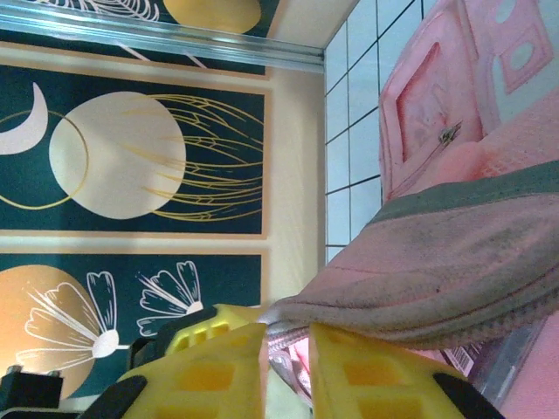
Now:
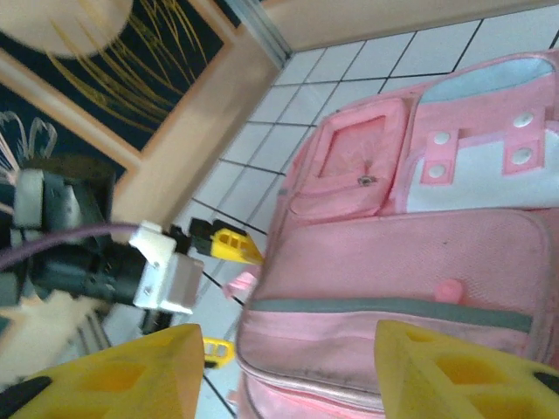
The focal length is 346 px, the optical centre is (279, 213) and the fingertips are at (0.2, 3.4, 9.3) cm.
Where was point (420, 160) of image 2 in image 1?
[493, 59]
